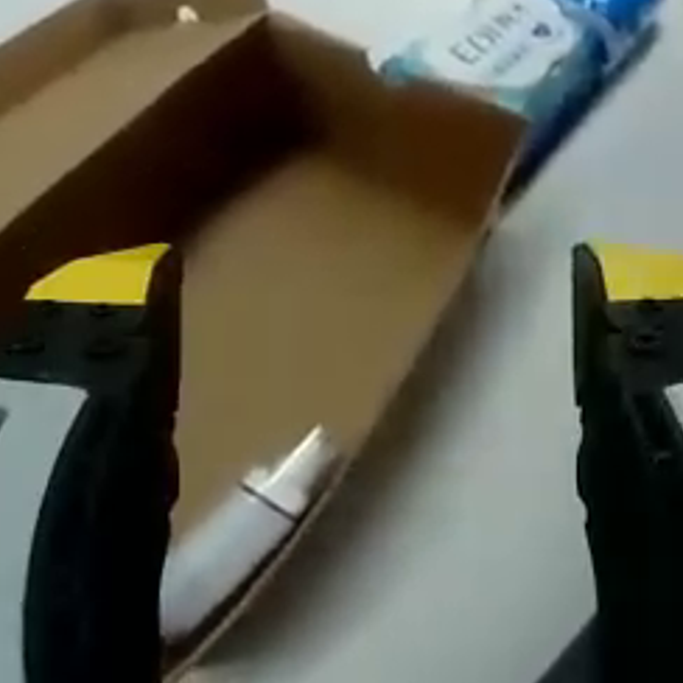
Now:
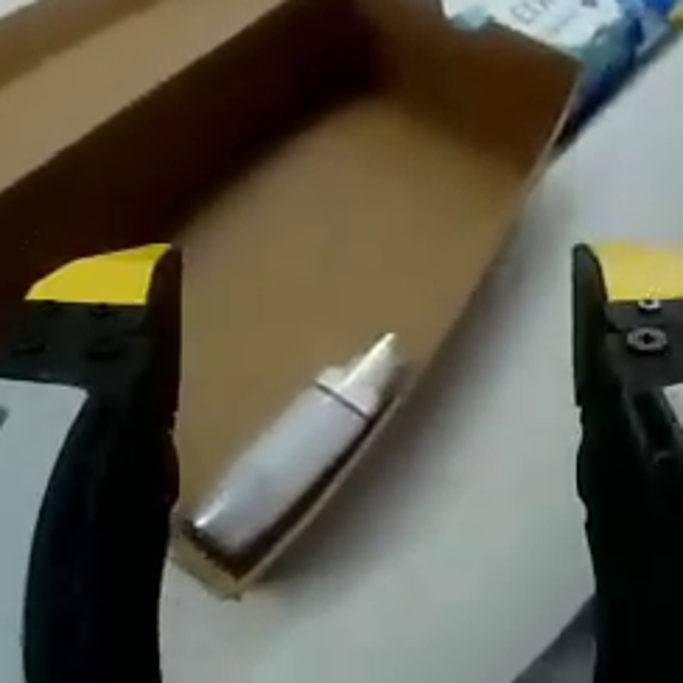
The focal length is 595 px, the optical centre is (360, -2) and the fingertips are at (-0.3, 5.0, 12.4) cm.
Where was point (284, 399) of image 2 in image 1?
[213, 500]
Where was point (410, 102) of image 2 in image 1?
[347, 158]
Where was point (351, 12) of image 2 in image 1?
[274, 66]
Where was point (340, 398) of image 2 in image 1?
[264, 499]
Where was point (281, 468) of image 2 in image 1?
[212, 565]
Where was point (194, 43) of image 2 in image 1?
[123, 108]
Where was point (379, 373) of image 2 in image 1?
[306, 470]
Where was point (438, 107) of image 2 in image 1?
[376, 164]
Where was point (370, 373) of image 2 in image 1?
[297, 471]
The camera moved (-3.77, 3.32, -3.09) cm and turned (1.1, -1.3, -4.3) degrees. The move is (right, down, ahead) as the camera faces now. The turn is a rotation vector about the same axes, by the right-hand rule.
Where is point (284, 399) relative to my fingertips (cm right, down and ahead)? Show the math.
Same point in image 1: (213, 500)
Lens distortion: too large to triangulate
Estimated depth ≈ 21.2 cm
Right of the camera ≈ -3.2 cm
Down from the camera ≈ 17.3 cm
Offset = (right, down, depth) − fingertips = (-3.2, 17.3, 21.2) − (-0.3, 5.0, 12.4) = (-2.9, 12.3, 8.8) cm
Between the fingers? no
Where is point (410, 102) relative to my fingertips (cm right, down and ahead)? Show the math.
Same point in image 1: (347, 158)
Lens distortion: small
With the camera's turn undone = (347, 158) rotated by (-1.1, 1.3, 4.3) degrees = (348, 169)
Disparity in y = 169 − 102 = 67 px
Pixels from centre = 169 − (-2) = 171 px
Depth = (focal length × move down − pixels from centre × move ahead) ÷ disparity = (595 × 3.32 − 171 × (-3.09)) ÷ 67 = (1975.4 − (-528.39)) ÷ 67 = 2503.79 ÷ 67 = 37.4 cm
Right of the camera = (x − centre x) × depth ÷ focal length = (410 − 360) × 37.4 ÷ 595 = 3.1 cm
Down from the camera = (y − centre y) × depth ÷ focal length = (102 − (-2)) × 37.4 ÷ 595 = 6.5 cm
Offset = (right, down, depth) − fingertips = (3.1, 6.5, 37.4) − (-0.3, 5.0, 12.4) = (3.4, 1.5, 25.0) cm
Between the fingers? no
